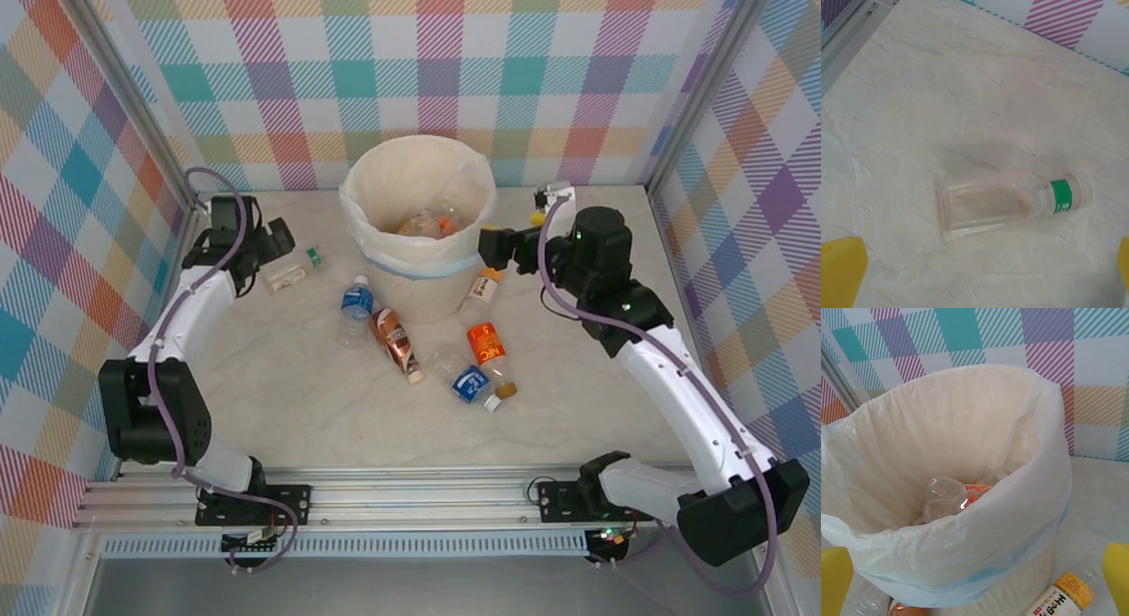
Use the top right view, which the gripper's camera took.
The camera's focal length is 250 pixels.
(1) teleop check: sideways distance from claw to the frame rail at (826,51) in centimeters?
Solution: Left 22.2 cm.
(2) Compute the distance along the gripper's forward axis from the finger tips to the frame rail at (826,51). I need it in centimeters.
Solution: Roughly 30.0 cm.
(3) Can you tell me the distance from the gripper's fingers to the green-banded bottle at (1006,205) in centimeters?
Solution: Roughly 19.5 cm.
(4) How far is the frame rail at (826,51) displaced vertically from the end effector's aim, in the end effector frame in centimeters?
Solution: Up 5.0 cm.
